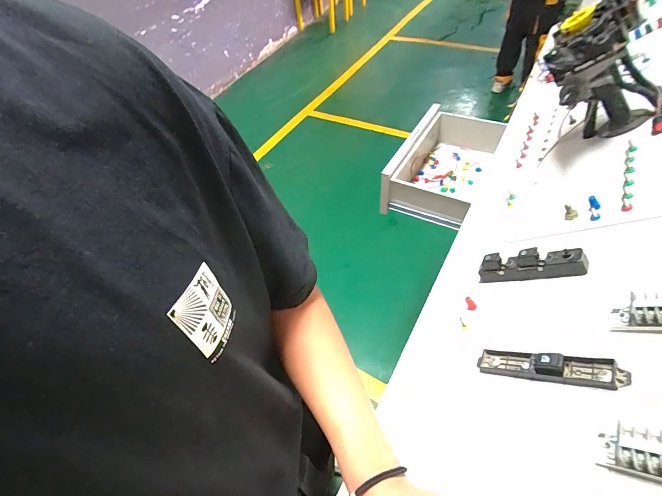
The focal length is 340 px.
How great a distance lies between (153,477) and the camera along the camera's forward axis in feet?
0.652

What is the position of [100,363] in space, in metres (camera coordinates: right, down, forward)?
(-0.117, 0.058, 0.170)

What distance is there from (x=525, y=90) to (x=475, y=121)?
0.225 metres

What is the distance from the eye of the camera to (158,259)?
0.201 meters

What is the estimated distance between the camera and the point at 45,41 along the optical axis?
0.592 ft

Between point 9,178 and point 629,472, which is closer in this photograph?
point 9,178

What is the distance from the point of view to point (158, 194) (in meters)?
0.209

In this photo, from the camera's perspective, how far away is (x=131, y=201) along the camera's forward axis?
0.638 ft

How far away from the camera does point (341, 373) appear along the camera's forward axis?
38.5cm

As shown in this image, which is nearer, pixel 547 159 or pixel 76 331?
pixel 76 331

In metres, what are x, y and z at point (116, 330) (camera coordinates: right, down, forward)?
(-0.112, 0.043, 0.176)

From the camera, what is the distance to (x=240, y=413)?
0.263 m

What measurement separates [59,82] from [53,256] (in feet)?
0.310

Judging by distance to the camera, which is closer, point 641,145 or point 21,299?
point 21,299

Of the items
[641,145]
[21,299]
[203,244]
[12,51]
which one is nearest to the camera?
[21,299]

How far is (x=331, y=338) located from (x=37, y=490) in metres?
0.287

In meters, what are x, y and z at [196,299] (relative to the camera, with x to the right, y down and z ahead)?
(-0.088, 0.034, 0.220)

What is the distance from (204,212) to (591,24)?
644 mm

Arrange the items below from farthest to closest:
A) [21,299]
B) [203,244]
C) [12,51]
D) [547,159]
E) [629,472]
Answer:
[547,159] > [629,472] > [203,244] > [12,51] > [21,299]

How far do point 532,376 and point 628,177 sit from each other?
13.52 inches

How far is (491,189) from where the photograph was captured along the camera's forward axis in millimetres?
1003

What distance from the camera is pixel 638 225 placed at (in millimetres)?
437

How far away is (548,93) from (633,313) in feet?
2.914
